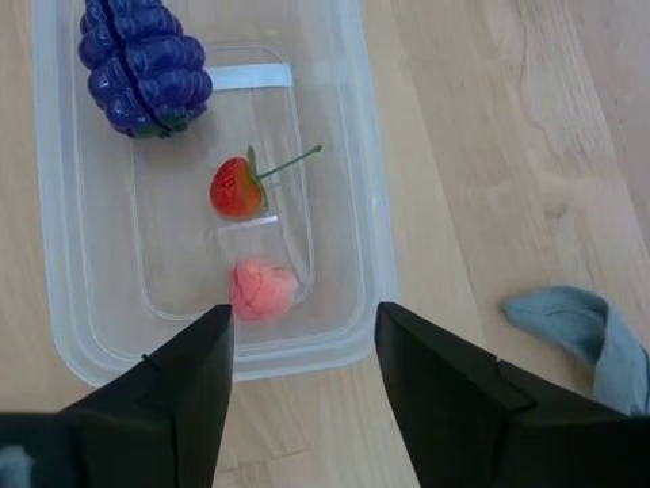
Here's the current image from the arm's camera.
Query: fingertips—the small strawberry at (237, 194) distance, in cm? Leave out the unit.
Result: 9.3
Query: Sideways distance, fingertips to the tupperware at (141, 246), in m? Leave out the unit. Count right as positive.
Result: -0.067
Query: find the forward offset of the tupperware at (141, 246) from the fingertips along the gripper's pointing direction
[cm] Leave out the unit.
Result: 9.5
